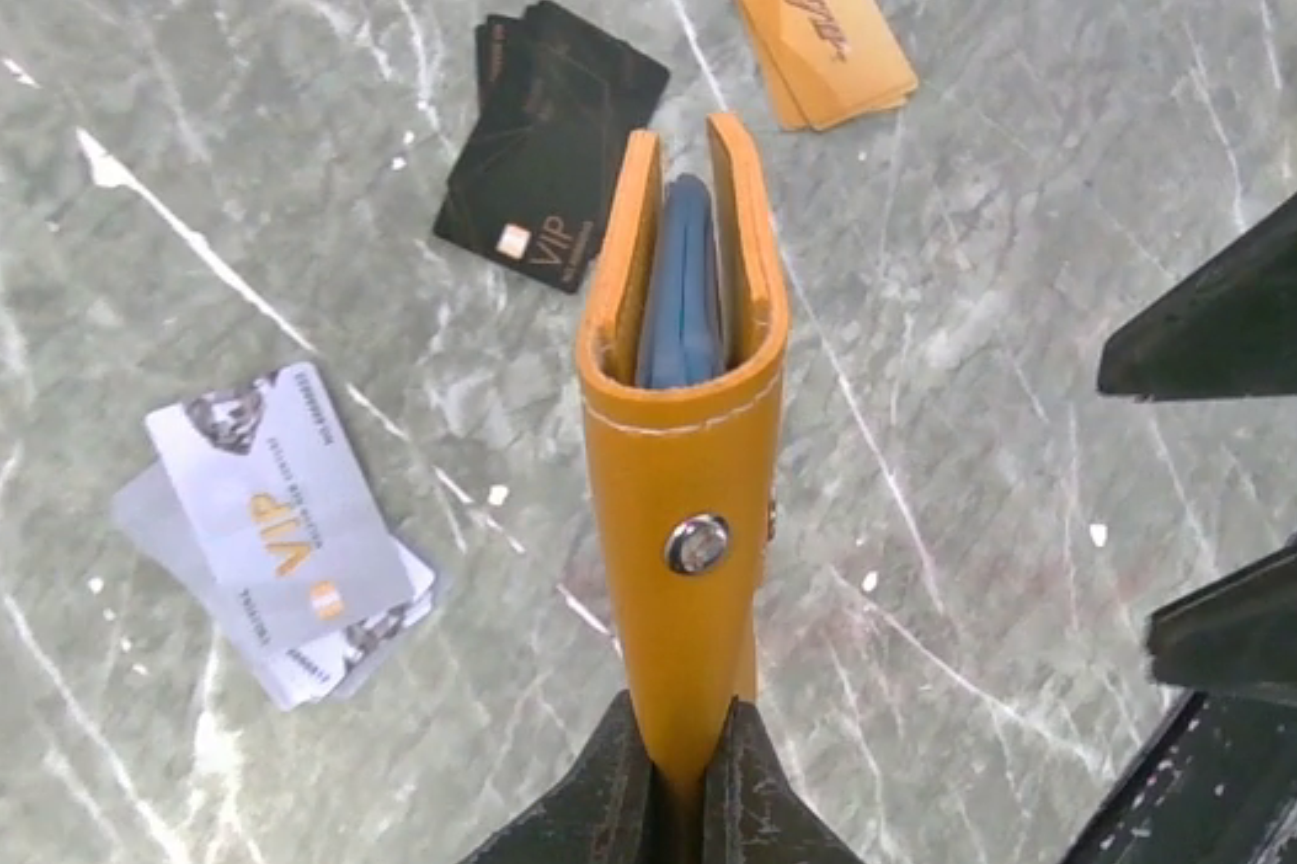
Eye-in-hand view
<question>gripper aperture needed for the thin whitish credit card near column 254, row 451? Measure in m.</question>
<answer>0.054 m or so.</answer>
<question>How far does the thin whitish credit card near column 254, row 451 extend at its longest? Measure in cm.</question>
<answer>It measures roughly 8.4 cm.</answer>
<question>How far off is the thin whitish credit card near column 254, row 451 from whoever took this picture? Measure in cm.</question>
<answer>That's 34.0 cm.</answer>
